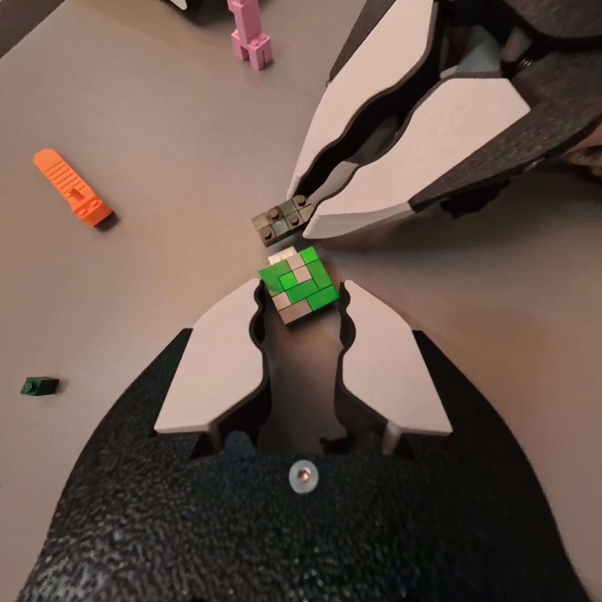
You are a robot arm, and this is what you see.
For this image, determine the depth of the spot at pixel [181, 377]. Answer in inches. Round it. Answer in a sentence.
From the viewpoint of this photo, the spot at pixel [181, 377] is 3 inches away.
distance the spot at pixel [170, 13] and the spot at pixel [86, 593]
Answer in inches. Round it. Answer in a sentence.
Between the spot at pixel [170, 13] and the spot at pixel [86, 593], the distance is 13 inches.
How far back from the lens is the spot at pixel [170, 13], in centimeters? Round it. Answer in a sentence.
Relative to the camera, the spot at pixel [170, 13] sits at a depth of 21 centimeters.
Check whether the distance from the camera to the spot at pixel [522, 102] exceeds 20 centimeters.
no
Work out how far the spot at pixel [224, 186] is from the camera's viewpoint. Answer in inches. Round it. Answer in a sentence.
From the viewpoint of this photo, the spot at pixel [224, 186] is 7 inches away.
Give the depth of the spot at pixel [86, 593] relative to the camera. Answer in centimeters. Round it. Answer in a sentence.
The distance from the camera to the spot at pixel [86, 593] is 4 centimeters.
